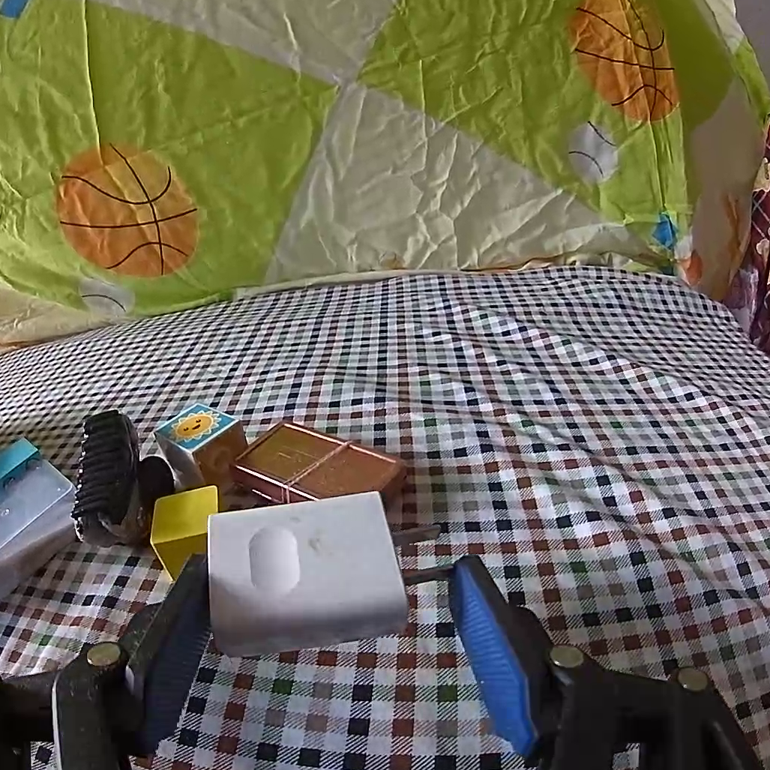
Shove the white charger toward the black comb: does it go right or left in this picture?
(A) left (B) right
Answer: A
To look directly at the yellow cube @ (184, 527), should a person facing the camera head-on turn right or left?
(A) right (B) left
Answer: A
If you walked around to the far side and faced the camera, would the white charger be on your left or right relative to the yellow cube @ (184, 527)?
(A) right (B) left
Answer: B
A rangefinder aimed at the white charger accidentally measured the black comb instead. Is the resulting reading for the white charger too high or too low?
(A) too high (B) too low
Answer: A
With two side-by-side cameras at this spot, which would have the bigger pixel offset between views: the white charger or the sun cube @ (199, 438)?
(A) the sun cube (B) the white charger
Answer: B
